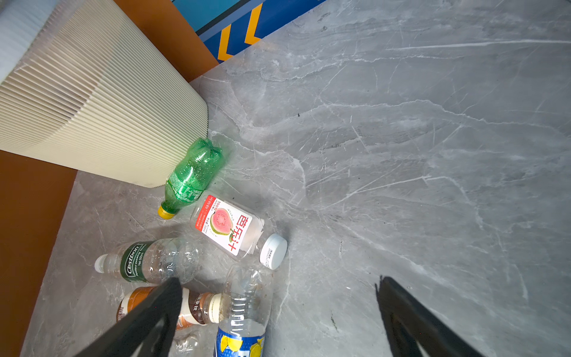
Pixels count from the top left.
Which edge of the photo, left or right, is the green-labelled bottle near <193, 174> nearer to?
left
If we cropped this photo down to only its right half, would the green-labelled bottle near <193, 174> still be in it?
no
